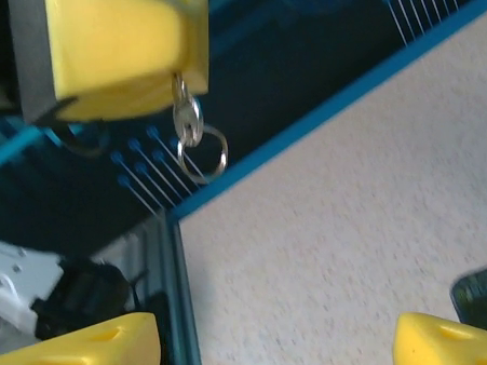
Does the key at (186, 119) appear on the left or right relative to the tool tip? Left.
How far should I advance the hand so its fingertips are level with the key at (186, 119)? ~0.047 metres.
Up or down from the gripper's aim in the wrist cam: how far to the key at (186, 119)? Up: 0.034 metres.
